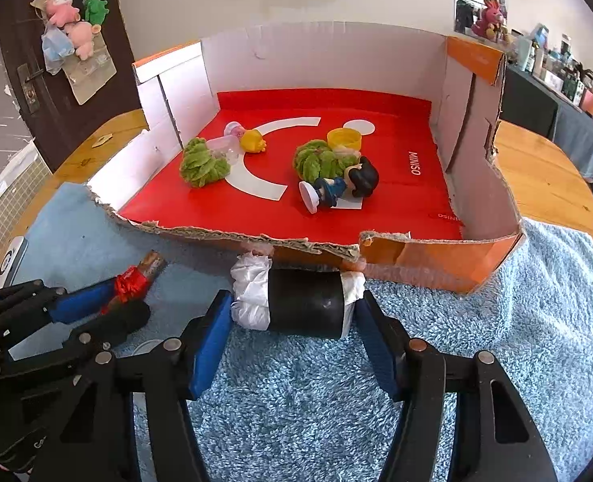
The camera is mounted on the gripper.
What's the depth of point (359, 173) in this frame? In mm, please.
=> Roughly 146 mm.
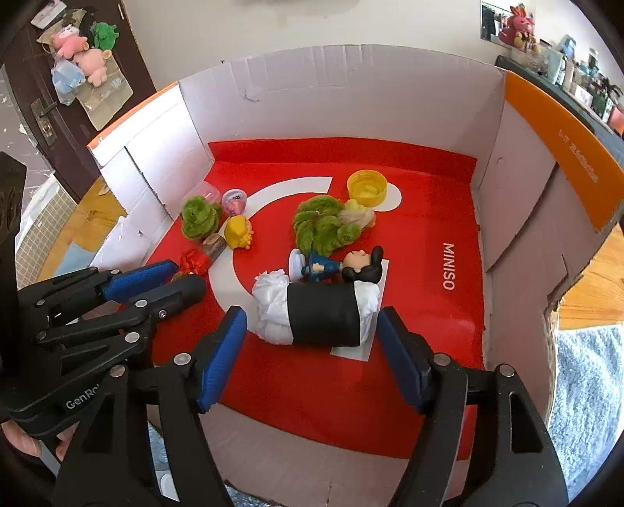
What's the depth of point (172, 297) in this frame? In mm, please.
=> Roughly 113 mm.
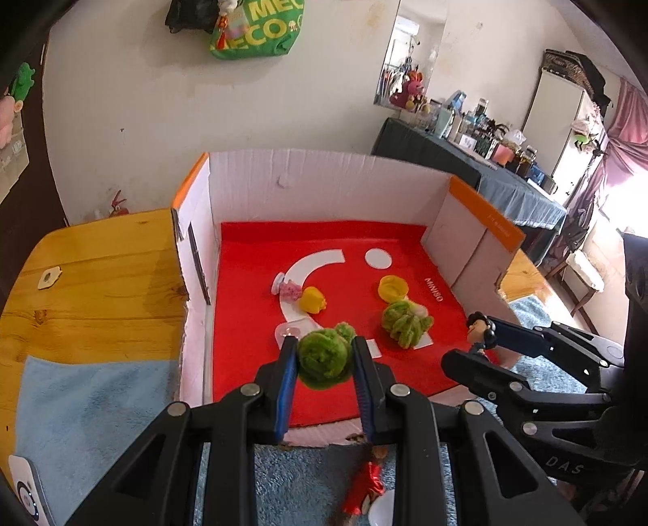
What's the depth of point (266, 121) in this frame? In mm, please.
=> Roughly 949 mm.
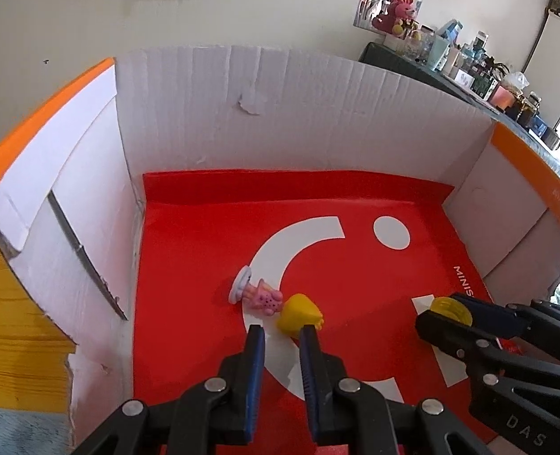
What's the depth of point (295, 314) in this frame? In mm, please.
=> Roughly 125 mm.
